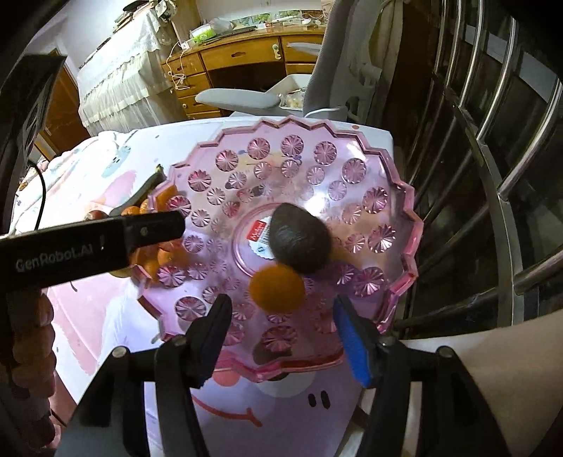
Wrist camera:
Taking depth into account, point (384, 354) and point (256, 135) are 26.5 cm apart.
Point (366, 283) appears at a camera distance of 16.7 cm.
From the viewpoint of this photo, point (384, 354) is 6.7 cm away.
